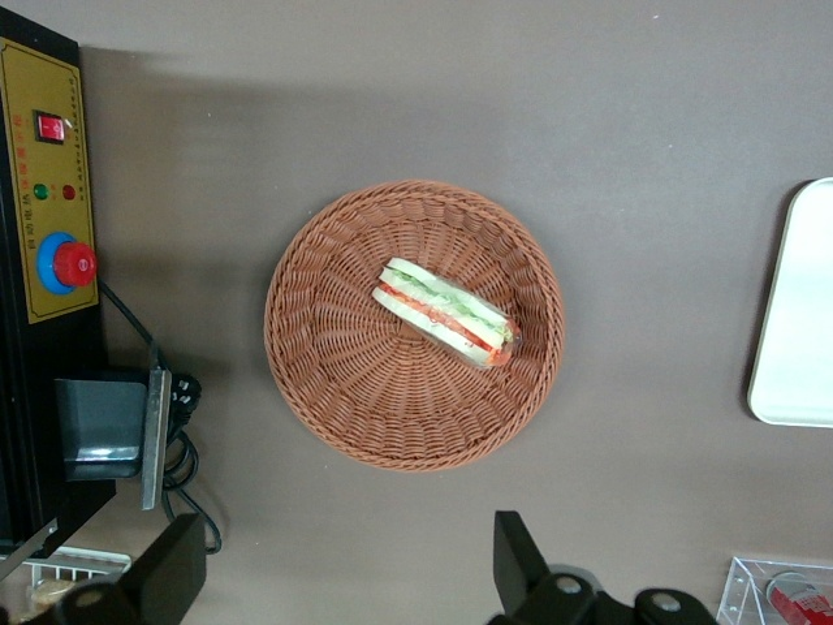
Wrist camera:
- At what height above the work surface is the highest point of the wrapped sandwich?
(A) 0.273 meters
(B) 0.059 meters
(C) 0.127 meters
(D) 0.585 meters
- (C) 0.127 meters
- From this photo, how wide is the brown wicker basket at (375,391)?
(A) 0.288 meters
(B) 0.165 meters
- (A) 0.288 meters
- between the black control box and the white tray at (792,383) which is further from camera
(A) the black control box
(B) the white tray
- (B) the white tray
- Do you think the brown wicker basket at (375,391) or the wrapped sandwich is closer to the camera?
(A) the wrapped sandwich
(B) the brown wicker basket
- (A) the wrapped sandwich
